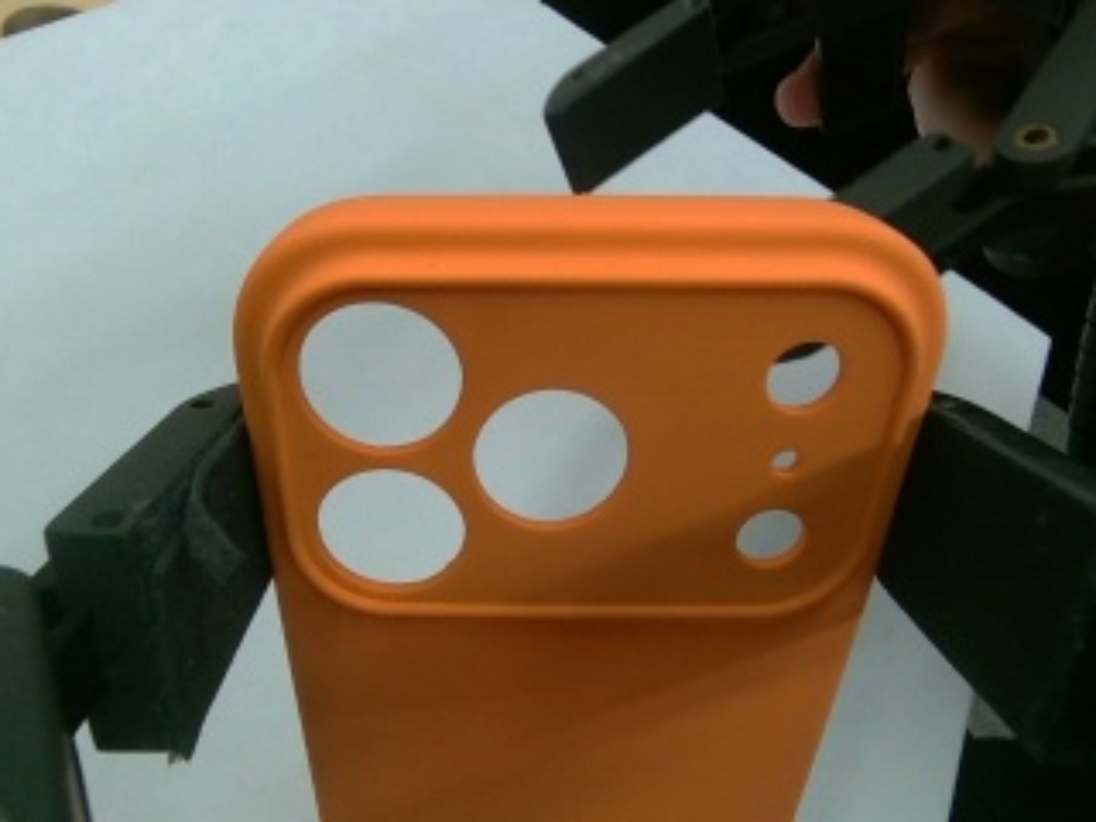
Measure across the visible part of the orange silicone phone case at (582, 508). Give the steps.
Physical size: about 7.2 cm
Edge pixels: (265, 508), (888, 508)
Apparent size = 888 - 265 = 623 px
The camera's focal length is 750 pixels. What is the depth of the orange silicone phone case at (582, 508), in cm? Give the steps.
Depth = focal length * physical size / apparent size = 750 * 7.2 / 623 = 8.7 cm
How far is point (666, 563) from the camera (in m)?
0.087
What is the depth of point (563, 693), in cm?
9.7
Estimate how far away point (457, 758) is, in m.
0.103
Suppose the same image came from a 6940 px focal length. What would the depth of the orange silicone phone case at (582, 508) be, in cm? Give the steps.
Depth = focal length * physical size / apparent size = 6940 * 7.2 / 623 = 80.2 cm
